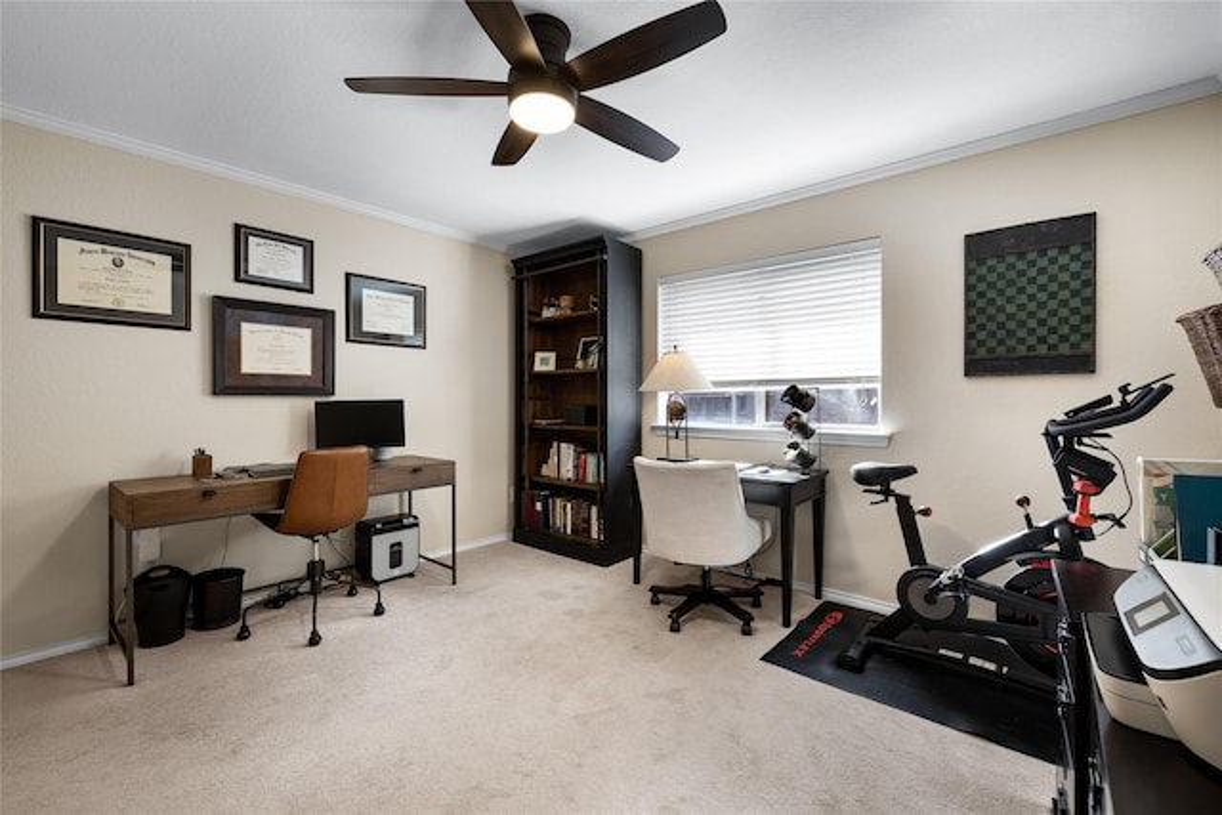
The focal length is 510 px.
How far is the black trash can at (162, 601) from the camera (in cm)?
241.0
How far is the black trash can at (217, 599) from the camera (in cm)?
260.0
